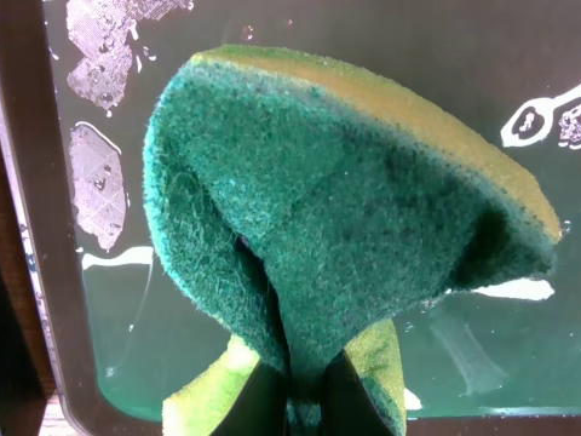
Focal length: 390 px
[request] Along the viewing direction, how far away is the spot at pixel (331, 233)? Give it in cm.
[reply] 6.9 cm.
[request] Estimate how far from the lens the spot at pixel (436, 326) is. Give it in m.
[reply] 0.214 m.
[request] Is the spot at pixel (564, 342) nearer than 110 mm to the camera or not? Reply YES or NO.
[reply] NO.
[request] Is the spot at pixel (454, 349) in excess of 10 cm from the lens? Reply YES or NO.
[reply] YES.
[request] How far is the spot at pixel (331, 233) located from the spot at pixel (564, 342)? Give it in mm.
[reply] 239 mm.
